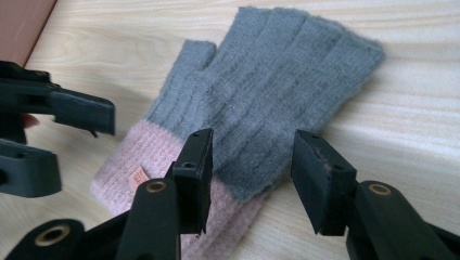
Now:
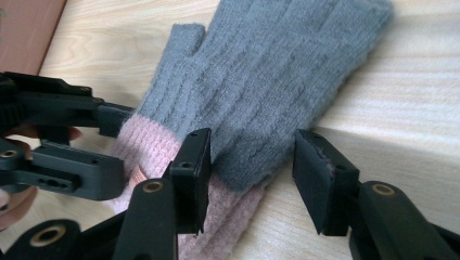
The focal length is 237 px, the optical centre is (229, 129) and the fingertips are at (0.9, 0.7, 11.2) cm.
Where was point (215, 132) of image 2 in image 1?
[220, 141]
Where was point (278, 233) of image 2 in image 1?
[273, 239]
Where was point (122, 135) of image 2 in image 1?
[129, 138]
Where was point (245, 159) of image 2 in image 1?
[249, 170]
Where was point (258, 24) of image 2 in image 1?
[267, 49]
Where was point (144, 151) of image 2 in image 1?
[150, 154]
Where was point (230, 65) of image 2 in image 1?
[239, 83]
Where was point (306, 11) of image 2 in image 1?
[311, 43]
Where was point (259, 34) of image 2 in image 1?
[268, 58]
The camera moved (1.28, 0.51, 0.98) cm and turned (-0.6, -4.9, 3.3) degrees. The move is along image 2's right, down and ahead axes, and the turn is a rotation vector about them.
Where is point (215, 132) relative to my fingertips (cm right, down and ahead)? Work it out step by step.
Same point in image 1: (220, 141)
Lens distortion: small
Without the rotation = (220, 141) rotated by (0.6, 4.9, -3.3) degrees = (241, 138)
Shift in x = 241 - 215 = 26 px
Pixels from centre = 241 - 229 = 12 px
Depth = (focal length * move right - pixels from centre * move ahead) / shift = (237 * 1.28 - 12 * 0.98) / 26 = (303.36 - 11.76) / 26 = 291.6 / 26 = 11.2 cm
Right of the camera = (x - centre x) * depth / focal length = (215 - 229) * 11.2 / 237 = -0.7 cm
Down from the camera = (y - centre y) * depth / focal length = (132 - 129) * 11.2 / 237 = 0.1 cm
From the fingertips = (right, down, depth) - fingertips = (-0.7, 0.1, 11.2) - (0.9, 0.7, 11.2) = (-1.6, -0.6, 0.0) cm
Would closing now pinch that exact spot? yes
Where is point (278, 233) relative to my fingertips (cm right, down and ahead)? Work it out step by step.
Same point in image 1: (273, 239)
Lens distortion: small
Without the rotation = (273, 239) rotated by (0.6, 4.9, -3.3) degrees = (300, 235)
Shift in x = 300 - 278 = 22 px
Pixels from centre = 300 - 229 = 71 px
Depth = (focal length * move right - pixels from centre * move ahead) / shift = (237 * 1.28 - 71 * 0.98) / 22 = (303.36 - 69.58) / 22 = 233.78 / 22 = 10.6 cm
Right of the camera = (x - centre x) * depth / focal length = (278 - 229) * 10.6 / 237 = 2.2 cm
Down from the camera = (y - centre y) * depth / focal length = (233 - 129) * 10.6 / 237 = 4.7 cm
From the fingertips = (right, down, depth) - fingertips = (2.2, 4.7, 10.6) - (0.9, 0.7, 11.2) = (1.3, 4.0, -0.6) cm
Would closing now pinch that exact spot? no
